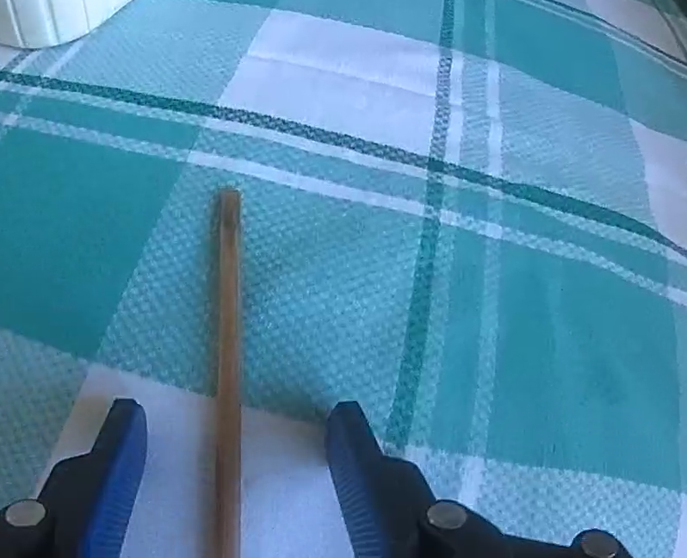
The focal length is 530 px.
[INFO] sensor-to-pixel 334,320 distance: 14 cm
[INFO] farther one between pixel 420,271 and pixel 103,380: pixel 420,271
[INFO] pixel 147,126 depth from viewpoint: 16 cm
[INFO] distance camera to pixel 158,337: 13 cm
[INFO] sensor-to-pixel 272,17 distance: 21 cm
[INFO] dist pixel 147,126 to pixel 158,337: 8 cm
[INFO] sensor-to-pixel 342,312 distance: 14 cm
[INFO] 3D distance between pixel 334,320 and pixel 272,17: 14 cm
